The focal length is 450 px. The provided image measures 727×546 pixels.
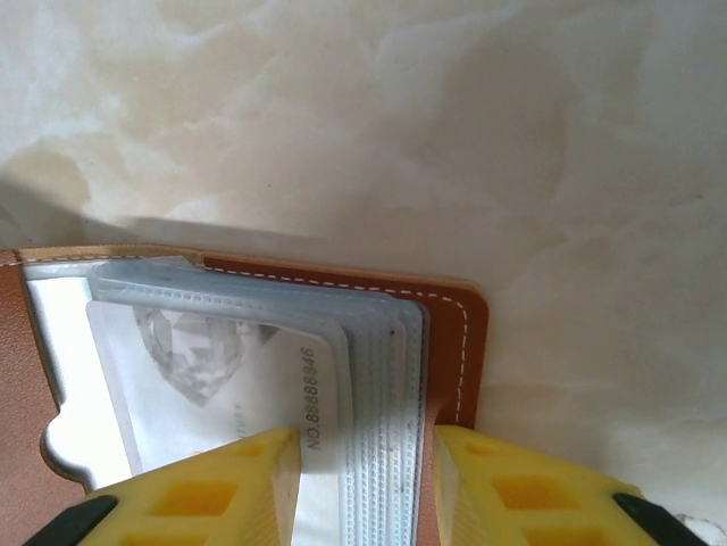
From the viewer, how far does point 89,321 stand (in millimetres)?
95

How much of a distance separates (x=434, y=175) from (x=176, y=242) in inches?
2.28

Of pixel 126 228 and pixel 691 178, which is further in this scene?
pixel 126 228

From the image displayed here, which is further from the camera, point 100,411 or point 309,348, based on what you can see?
point 100,411

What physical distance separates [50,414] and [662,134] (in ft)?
0.47

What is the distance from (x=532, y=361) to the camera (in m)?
0.08

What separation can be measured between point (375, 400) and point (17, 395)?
0.09 meters

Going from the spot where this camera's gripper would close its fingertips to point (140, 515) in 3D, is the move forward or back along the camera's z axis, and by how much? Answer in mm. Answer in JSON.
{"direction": "back", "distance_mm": 34}

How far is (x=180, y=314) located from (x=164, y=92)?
0.139 ft

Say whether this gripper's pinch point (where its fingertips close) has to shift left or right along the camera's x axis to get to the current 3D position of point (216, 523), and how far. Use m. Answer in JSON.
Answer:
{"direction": "left", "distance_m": 0.020}

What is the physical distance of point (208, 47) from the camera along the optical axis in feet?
0.26

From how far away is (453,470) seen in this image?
74mm

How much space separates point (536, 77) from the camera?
65 millimetres

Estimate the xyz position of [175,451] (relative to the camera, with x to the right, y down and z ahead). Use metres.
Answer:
(-0.044, 0.040, 0.103)

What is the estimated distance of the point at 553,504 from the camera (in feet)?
0.23

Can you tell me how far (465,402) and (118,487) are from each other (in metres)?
0.06

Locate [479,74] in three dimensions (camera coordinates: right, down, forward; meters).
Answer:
(0.018, -0.031, 0.067)

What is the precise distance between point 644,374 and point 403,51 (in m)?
0.07

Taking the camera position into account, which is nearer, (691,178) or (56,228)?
(691,178)

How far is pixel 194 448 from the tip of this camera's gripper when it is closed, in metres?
0.04

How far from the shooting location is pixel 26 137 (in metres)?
0.10

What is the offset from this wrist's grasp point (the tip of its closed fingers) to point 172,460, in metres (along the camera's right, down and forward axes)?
(-0.046, 0.008, 0.011)

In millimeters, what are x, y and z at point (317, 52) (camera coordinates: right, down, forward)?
(-8, -37, 73)

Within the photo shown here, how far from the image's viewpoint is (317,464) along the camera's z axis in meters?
0.09

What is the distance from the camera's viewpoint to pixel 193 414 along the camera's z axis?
0.10 meters
